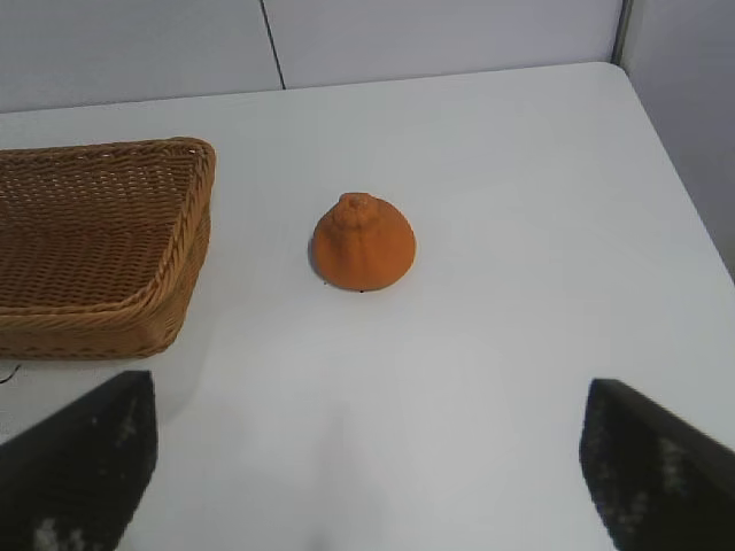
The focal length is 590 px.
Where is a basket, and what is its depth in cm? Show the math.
Position in the image: (106, 223)
Endpoints: (107, 145), (107, 358)
Size in pixels = 358 - 145 = 213 px
Real size: about 20.0 cm
Distance from the camera = focal length * real size / size in pixels = 590 * 20.0 / 213 = 55.4 cm
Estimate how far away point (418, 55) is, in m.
0.741
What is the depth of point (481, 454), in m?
0.427
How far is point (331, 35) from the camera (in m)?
0.721
